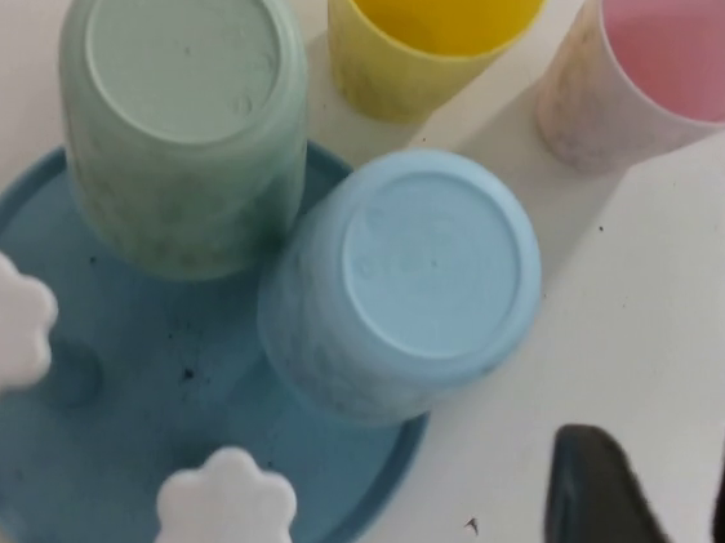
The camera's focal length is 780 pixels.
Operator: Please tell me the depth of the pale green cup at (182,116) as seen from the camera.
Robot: 19.2 centimeters from the camera.
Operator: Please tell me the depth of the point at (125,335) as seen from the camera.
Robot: 30.9 centimeters from the camera.
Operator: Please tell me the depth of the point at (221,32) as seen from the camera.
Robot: 19.9 centimeters from the camera.
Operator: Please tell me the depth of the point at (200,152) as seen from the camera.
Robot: 19.3 centimeters from the camera.
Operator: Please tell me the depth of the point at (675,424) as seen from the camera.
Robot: 36.2 centimeters from the camera.
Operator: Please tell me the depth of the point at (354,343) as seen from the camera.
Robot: 20.2 centimeters from the camera.
